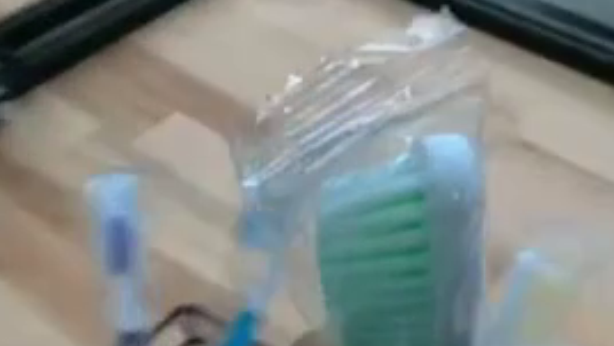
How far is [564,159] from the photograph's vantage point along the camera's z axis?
0.504m

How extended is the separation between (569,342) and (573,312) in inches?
0.86

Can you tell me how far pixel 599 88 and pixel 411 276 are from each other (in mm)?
524

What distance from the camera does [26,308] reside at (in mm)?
437

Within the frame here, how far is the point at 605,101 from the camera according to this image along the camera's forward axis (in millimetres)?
546

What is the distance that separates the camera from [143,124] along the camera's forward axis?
55.6 cm

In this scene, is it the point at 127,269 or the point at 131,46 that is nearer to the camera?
the point at 127,269

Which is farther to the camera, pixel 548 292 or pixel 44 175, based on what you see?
pixel 44 175

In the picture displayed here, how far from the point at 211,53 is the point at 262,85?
63 mm

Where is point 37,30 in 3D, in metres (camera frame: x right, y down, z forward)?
(-0.217, -0.113, 0.635)

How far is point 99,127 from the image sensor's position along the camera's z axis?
21.90 inches

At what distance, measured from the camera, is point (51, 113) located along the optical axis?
57.0 cm

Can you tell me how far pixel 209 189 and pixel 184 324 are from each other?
11.0 centimetres

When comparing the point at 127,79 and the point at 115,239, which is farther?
the point at 127,79

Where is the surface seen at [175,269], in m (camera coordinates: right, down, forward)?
(-0.079, 0.059, 0.452)

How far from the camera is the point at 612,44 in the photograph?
22.56 inches

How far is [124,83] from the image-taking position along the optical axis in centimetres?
59.3

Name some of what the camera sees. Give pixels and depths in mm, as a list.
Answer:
- wrapped green-bristled toothbrush [399,257]: 86 mm
